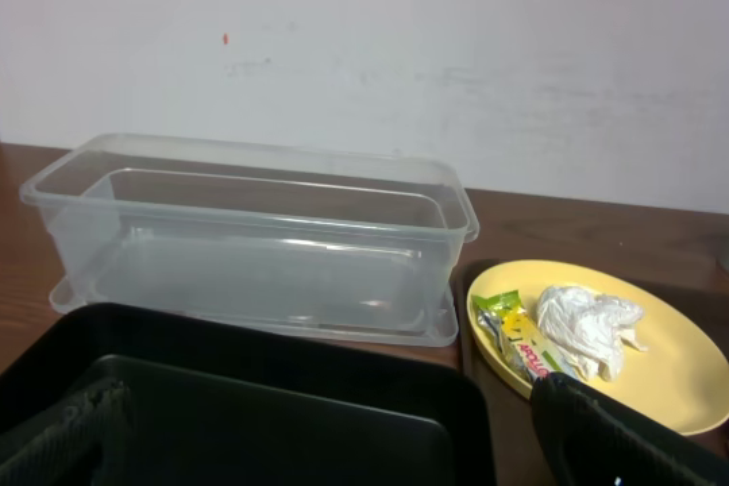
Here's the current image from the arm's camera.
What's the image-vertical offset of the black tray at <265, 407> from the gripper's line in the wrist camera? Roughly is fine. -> 149mm down
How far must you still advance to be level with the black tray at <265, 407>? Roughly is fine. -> About 139mm
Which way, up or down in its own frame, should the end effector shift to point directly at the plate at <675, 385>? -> Down
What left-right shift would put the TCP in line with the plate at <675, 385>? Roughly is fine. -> 255mm right
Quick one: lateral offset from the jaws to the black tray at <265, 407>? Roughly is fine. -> 41mm left
